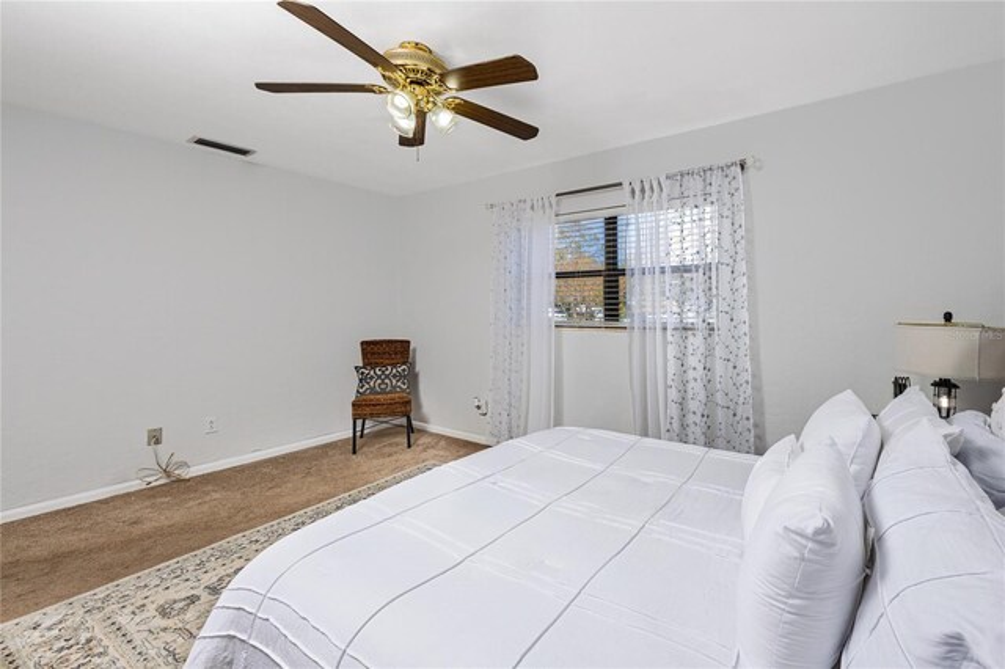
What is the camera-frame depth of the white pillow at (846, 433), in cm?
128.6
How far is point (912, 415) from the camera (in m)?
1.45
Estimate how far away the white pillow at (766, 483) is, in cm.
127.0
